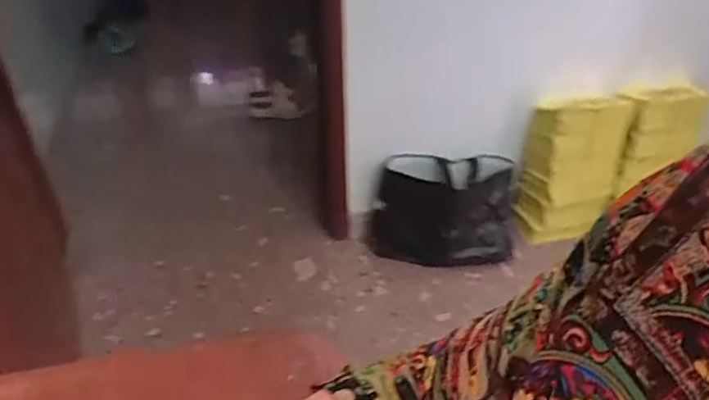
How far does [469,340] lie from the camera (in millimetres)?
352

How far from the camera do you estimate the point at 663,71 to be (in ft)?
4.45

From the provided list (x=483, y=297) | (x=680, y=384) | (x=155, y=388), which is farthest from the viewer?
(x=483, y=297)

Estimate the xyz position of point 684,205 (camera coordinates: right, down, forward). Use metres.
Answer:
(0.127, 0.002, 0.224)

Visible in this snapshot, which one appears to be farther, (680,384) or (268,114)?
(268,114)

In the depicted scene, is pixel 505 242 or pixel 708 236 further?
pixel 505 242

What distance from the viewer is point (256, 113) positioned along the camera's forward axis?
2414mm

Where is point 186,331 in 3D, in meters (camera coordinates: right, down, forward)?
(-0.424, 0.331, 1.470)

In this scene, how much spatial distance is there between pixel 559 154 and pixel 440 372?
3.890ft

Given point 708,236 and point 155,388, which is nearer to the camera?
point 708,236

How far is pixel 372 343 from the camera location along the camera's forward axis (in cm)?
144.2

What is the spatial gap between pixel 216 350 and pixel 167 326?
41.95 inches

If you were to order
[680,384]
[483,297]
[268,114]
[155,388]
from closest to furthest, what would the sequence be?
[680,384]
[155,388]
[483,297]
[268,114]

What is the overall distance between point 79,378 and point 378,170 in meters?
1.11

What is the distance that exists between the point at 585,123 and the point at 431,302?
58.4 cm

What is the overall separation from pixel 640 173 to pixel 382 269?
2.329 ft

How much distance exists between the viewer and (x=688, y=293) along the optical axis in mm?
207

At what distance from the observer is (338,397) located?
36.9 centimetres

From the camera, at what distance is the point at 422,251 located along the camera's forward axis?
1.55m

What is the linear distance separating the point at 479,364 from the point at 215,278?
1.33 metres

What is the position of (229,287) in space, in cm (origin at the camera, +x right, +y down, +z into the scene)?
(-33.4, 23.3, 156.2)

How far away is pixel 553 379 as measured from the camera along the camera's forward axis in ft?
0.82

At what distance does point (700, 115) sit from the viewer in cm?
145.4
